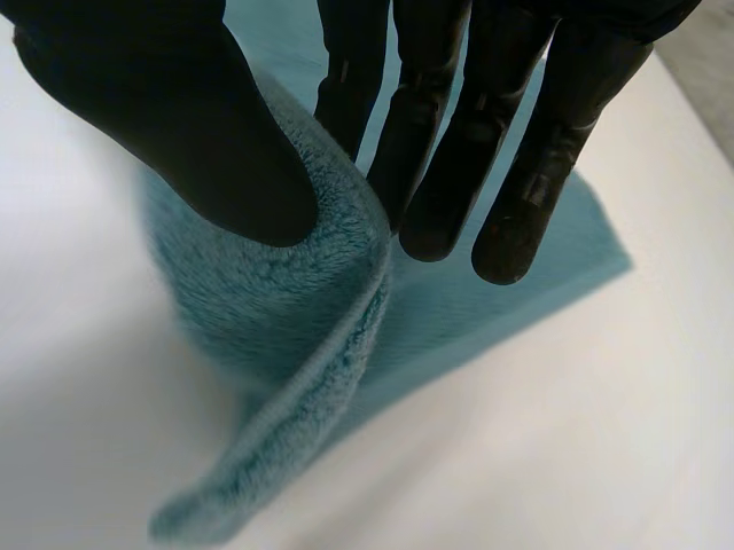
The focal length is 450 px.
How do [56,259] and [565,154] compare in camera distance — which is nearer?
[565,154]

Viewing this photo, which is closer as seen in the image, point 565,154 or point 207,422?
point 565,154

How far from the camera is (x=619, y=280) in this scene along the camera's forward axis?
34.3 centimetres

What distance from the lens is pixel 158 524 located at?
16.9cm

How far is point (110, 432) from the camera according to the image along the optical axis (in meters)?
0.171

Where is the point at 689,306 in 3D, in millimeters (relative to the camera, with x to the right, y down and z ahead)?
(276, 30, 378)

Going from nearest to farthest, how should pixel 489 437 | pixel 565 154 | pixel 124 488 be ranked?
pixel 565 154 → pixel 124 488 → pixel 489 437

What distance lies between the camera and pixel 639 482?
0.281 metres

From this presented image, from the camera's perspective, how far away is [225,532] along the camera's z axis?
17.5 centimetres

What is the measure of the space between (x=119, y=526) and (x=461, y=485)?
15.2cm

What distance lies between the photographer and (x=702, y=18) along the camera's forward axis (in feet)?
1.746

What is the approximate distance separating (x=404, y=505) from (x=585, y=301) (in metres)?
0.194

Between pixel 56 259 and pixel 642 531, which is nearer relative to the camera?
pixel 56 259

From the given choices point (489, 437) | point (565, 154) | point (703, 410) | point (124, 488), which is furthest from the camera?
point (703, 410)

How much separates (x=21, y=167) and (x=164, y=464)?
0.136m

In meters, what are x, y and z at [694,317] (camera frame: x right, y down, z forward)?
(0.278, 0.039, 0.375)

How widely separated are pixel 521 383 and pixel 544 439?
1.32 inches

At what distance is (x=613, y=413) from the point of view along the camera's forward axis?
0.290m

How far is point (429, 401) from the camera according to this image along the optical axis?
0.763 ft

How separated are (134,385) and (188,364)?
21 mm

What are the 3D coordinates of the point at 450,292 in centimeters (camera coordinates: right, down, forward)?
(5.0, 1.2, 26.2)

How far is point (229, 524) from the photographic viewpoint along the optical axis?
17.6cm

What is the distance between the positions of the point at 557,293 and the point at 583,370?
5.2cm
